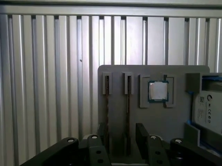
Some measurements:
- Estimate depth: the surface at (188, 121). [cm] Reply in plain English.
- The surface at (188, 121) has a depth from the camera of 25.5 cm.
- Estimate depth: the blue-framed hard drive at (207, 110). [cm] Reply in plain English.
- The depth of the blue-framed hard drive at (207, 110) is 21.2 cm.
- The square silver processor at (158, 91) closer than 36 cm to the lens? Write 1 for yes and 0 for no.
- 1
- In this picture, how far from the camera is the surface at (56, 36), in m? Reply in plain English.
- Looking through the camera, the surface at (56, 36) is about 0.249 m away.
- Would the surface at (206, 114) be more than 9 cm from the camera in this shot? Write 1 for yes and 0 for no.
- 1
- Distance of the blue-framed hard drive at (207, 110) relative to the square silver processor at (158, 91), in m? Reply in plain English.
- Measured in 3D, the distance from the square silver processor at (158, 91) to the blue-framed hard drive at (207, 110) is 0.079 m.
